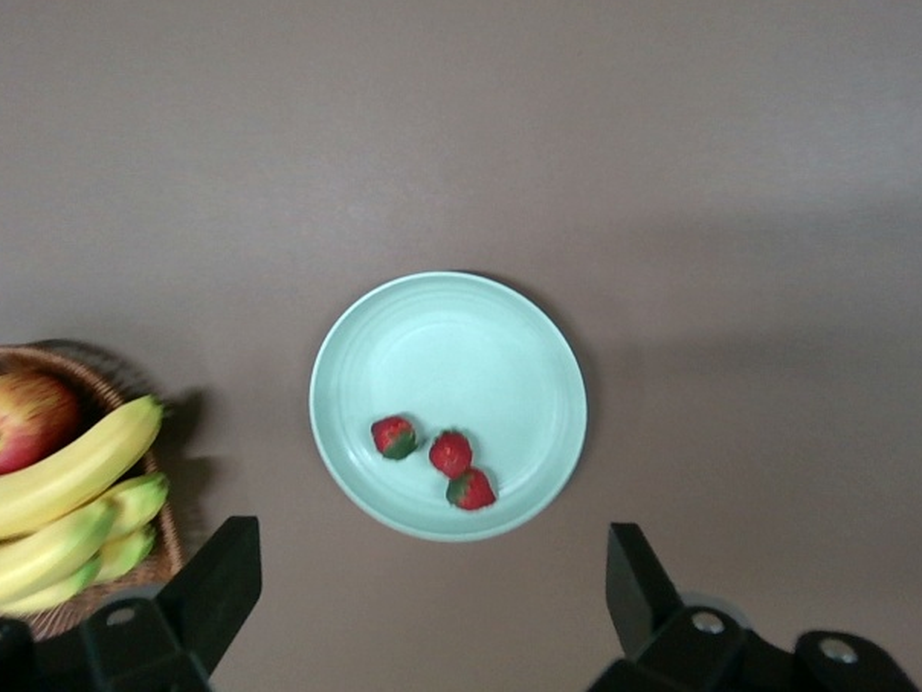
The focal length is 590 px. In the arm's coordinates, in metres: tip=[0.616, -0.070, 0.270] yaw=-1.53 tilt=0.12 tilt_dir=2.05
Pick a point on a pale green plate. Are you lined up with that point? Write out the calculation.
Pale green plate: at (498, 342)
Going straight down, the gripper lands at: (499, 364)
Error right in the image ≈ 0.000 m
Error up in the image ≈ 0.016 m
Image right, in the arm's axes = (cos(yaw), sin(yaw)) = (cos(-1.53), sin(-1.53)) = (0.041, -0.999)
Image up, in the arm's axes = (-sin(yaw), cos(yaw)) = (0.999, 0.041)
Move = error right · image right + error up · image up = 0.000 · (0.041, -0.999) + 0.016 · (0.999, 0.041) = (0.016, 0.001) m
Goal = tip + move = (0.616, -0.070) + (0.016, 0.001) = (0.632, -0.069) m
Length of the move = √(0.016² + 0.001²) = 0.016 m
Lined up (within 0.02 m)? 0.016 < 0.02, so yes
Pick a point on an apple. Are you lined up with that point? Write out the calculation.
Apple: at (17, 422)
Going straight down, the gripper lands at: (499, 364)
Error right in the image ≈ -0.332 m
Error up in the image ≈ -0.029 m
Image right, in the arm's axes = (cos(yaw), sin(yaw)) = (cos(-1.53), sin(-1.53)) = (0.041, -0.999)
Image up, in the arm's axes = (-sin(yaw), cos(yaw)) = (0.999, 0.041)
Move = error right · image right + error up · image up = -0.332 · (0.041, -0.999) + (-0.029) · (0.999, 0.041) = (-0.043, 0.330) m
Goal = tip + move = (0.616, -0.070) + (-0.043, 0.330) = (0.573, 0.260) m
Length of the move = √((-0.043)² + 0.330²) = 0.333 m
Lined up (within 0.02 m)? 0.333 ≥ 0.02, so no
